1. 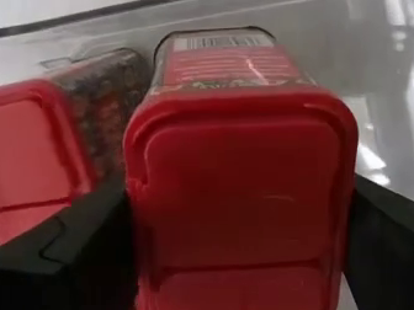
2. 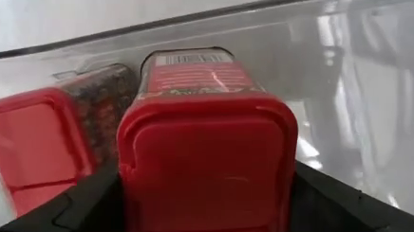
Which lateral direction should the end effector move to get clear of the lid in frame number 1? Right
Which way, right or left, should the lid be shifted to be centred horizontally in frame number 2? Right
